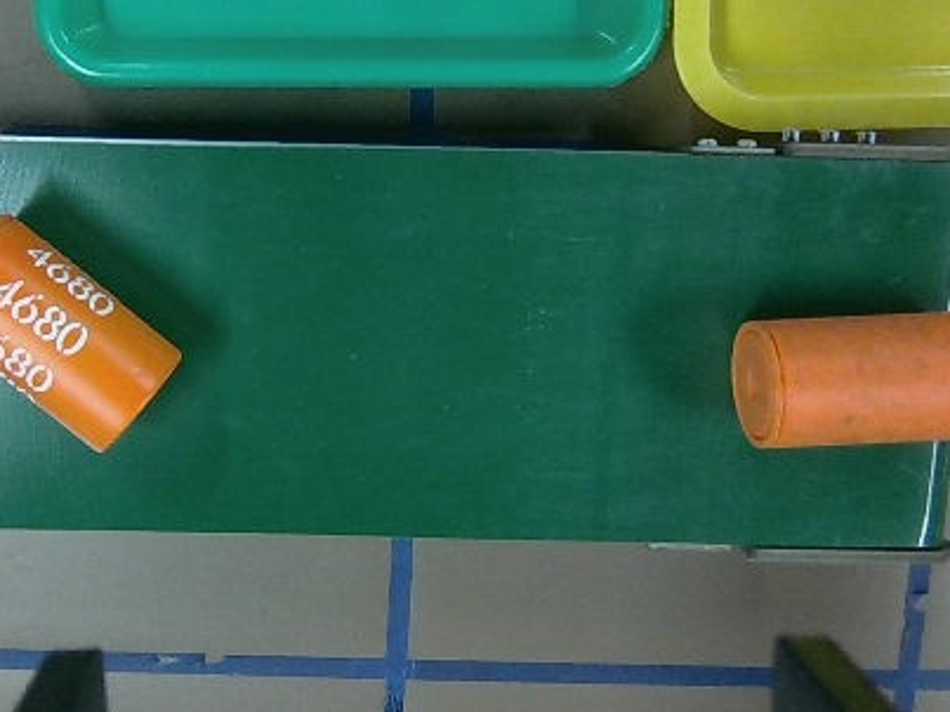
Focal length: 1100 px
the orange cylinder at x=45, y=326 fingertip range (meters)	0.259
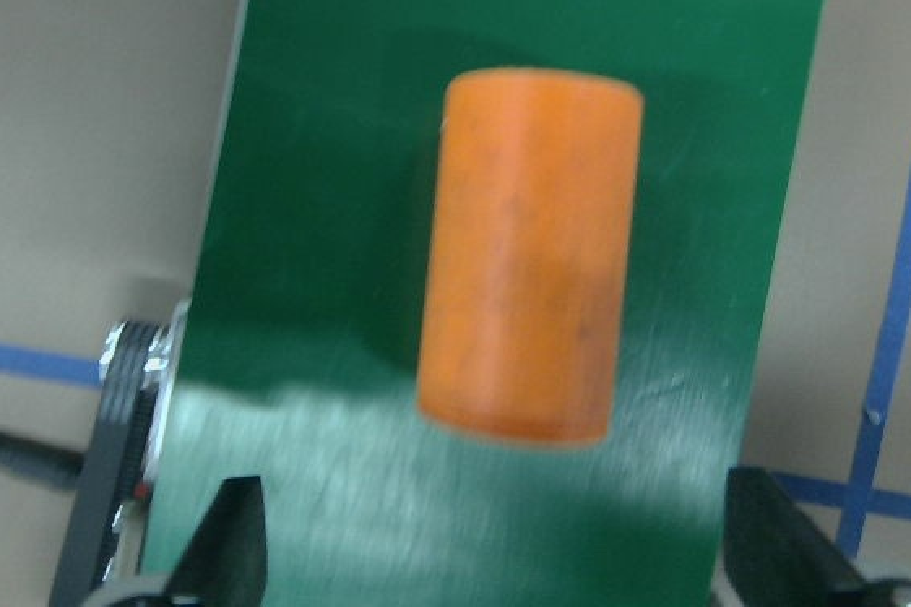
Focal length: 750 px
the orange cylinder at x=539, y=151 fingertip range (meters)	0.074
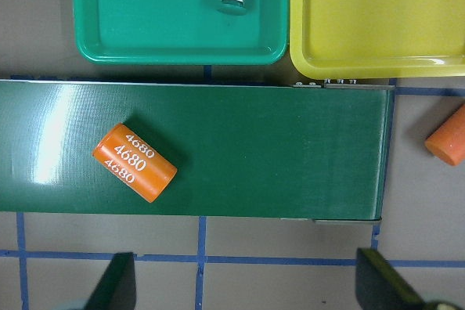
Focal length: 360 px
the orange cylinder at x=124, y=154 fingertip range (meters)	0.253
